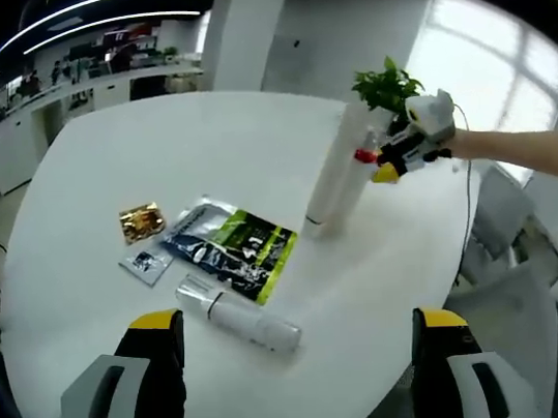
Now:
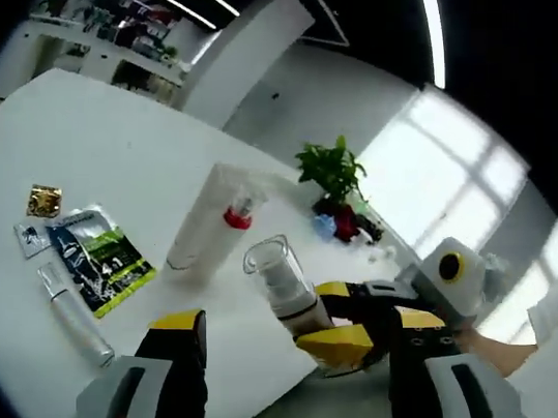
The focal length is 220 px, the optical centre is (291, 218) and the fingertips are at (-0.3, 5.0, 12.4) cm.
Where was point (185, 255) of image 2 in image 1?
[329, 204]
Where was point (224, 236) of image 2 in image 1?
[359, 173]
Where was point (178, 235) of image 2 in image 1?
[318, 187]
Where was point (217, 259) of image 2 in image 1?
[354, 198]
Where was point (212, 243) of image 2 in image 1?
[348, 184]
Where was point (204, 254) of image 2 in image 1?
[343, 197]
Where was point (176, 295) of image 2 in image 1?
[323, 248]
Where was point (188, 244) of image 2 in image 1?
[331, 192]
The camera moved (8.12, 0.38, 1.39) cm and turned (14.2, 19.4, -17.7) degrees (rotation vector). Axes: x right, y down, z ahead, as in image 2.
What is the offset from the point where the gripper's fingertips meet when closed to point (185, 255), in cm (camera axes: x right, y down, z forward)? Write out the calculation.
In image 1: (329, 204)
Lens distortion: too large to triangulate
Depth: about 24.9 cm
Right of the camera: about -13.2 cm
Down from the camera: about 4.5 cm
Offset = (right, down, depth) - fingertips = (-13.2, 4.5, 24.9) - (-0.3, 5.0, 12.4) = (-12.9, -0.5, 12.5) cm
Between the fingers? no
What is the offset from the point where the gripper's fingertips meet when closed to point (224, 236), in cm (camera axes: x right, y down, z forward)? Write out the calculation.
In image 1: (359, 173)
Lens distortion: too large to triangulate
Depth: about 26.9 cm
Right of the camera: about -8.5 cm
Down from the camera: about 2.3 cm
Offset = (right, down, depth) - fingertips = (-8.5, 2.3, 26.9) - (-0.3, 5.0, 12.4) = (-8.2, -2.7, 14.5) cm
Between the fingers? no
